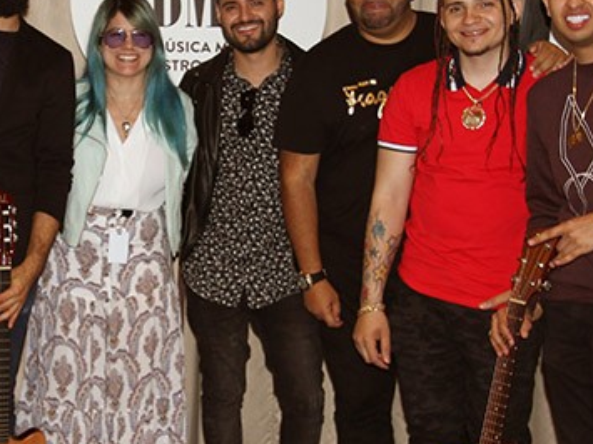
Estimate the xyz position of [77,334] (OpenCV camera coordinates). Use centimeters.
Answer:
(-66, 34, 383)

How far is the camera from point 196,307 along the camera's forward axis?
4.00 metres

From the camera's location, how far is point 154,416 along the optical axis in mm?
3917

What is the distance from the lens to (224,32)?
3929mm

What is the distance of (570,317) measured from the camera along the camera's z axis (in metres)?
3.36

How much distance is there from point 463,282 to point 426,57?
749 millimetres

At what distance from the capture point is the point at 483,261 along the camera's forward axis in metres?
3.54

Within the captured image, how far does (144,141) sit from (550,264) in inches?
50.1

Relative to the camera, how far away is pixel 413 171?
3672 millimetres

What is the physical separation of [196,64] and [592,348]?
190 cm

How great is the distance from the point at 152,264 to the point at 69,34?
1.28 m

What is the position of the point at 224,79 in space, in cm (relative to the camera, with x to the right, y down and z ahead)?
(-23, -45, 398)

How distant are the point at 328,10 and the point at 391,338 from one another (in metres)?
1.60

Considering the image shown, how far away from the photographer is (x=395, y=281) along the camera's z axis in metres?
3.83

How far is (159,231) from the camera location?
153 inches

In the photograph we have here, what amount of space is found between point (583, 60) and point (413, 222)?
0.68m

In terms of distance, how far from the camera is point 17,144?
12.4ft

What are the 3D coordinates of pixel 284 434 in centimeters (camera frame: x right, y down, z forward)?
(-4, 68, 410)
